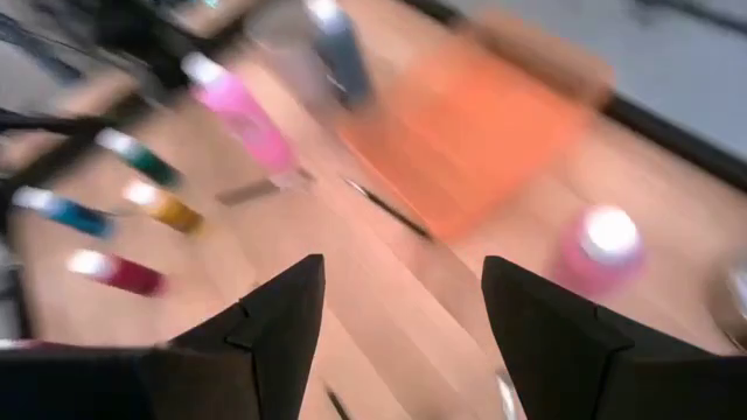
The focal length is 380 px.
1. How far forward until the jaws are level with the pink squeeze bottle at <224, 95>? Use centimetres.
33.1
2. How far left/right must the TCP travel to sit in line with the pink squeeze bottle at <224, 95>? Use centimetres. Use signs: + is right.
-17.1
